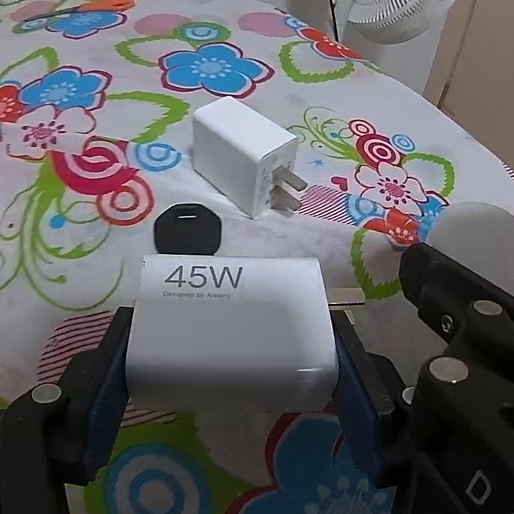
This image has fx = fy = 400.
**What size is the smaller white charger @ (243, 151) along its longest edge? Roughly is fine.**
It measures roughly 0.07 m.

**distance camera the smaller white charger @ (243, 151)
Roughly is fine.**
0.17 m from the camera.

